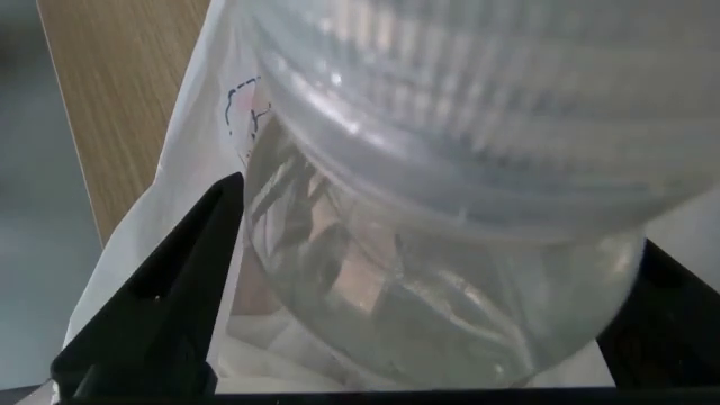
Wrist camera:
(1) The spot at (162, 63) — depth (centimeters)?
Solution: approx. 26.9 centimeters
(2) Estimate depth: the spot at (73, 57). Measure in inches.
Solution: approx. 10.8 inches
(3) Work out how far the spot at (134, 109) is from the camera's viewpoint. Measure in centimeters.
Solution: approx. 25.2 centimeters
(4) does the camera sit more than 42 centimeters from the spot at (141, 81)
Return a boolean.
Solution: false
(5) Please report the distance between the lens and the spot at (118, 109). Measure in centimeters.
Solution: approx. 25.2 centimeters
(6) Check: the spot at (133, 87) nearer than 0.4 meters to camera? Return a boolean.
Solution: true
